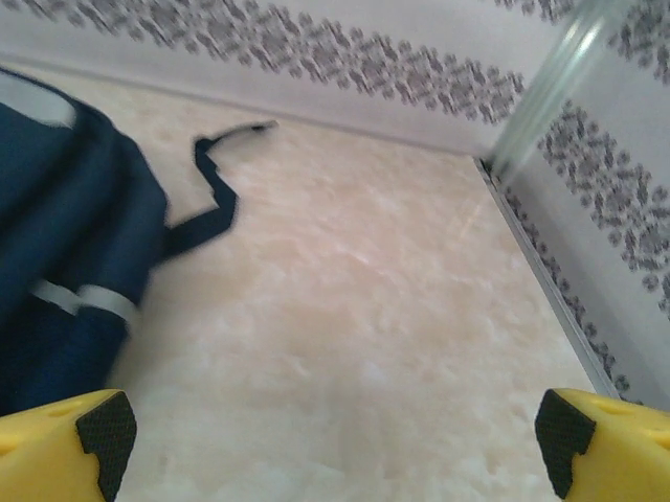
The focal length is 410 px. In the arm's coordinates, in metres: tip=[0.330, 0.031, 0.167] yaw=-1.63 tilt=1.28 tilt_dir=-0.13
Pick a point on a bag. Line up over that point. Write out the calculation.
Bag: at (64, 251)
Where the gripper would land: below the picture
Error right in the picture ≈ -0.117 m
Error up in the picture ≈ 0.103 m
Picture right, in the arm's axes = (cos(yaw), sin(yaw)) = (cos(-1.63), sin(-1.63)) = (-0.059, -0.998)
Picture up, in the arm's axes = (-sin(yaw), cos(yaw)) = (0.998, -0.059)
Move = error right * picture right + error up * picture up = -0.117 * (-0.059, -0.998) + 0.103 * (0.998, -0.059) = (0.110, 0.111) m
Goal = tip + move = (0.330, 0.031) + (0.110, 0.111) = (0.440, 0.142) m
Length of the move = sqrt(0.110^2 + 0.111^2) = 0.156 m
Lined up to begin with (within 0.02 m)? 0.156 >= 0.02, so no
